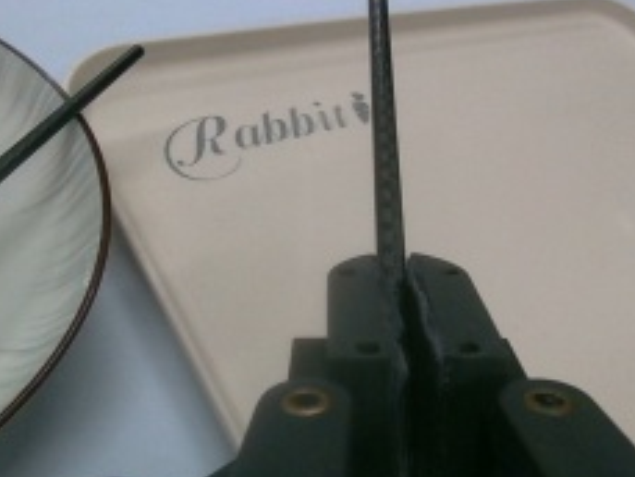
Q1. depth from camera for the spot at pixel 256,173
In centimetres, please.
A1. around 23.4 cm

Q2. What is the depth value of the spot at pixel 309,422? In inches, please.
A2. around 2.6 in

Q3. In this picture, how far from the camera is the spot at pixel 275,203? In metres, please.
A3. around 0.228 m

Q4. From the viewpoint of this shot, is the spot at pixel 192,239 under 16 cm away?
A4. nope

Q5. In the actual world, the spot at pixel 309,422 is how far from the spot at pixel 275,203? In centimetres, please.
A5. around 16.5 cm

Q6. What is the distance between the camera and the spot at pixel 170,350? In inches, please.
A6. around 7.2 in

